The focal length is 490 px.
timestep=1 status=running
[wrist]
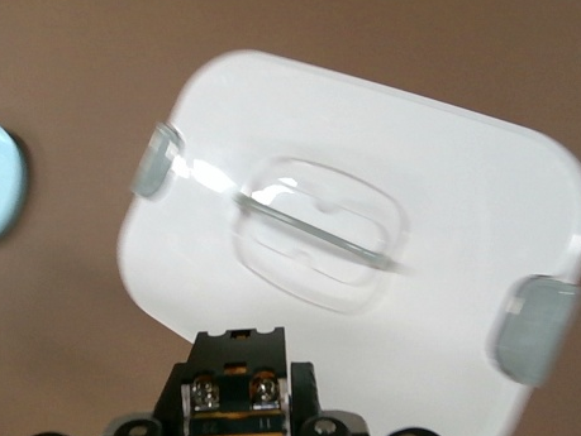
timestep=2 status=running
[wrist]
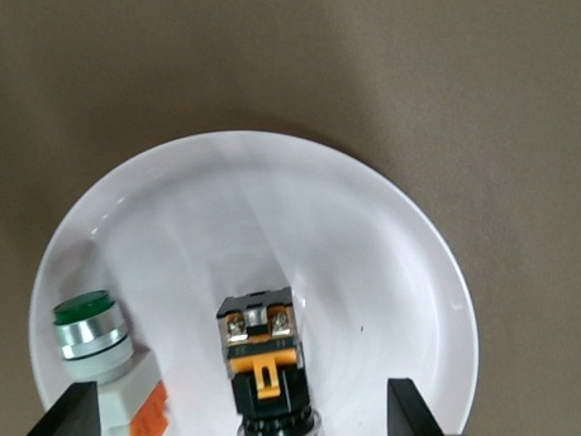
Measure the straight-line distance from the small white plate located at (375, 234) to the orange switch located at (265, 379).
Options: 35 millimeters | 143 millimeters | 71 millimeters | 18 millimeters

71 millimeters

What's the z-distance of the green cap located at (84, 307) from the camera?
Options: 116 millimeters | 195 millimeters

195 millimeters

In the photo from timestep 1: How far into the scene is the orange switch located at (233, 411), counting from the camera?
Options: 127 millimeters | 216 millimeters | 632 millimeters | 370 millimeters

127 millimeters

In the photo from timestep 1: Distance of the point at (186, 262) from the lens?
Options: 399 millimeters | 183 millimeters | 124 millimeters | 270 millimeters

399 millimeters

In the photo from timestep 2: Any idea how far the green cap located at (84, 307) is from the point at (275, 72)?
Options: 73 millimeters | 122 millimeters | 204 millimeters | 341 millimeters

122 millimeters

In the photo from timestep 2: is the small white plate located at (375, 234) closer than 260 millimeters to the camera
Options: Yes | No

Yes

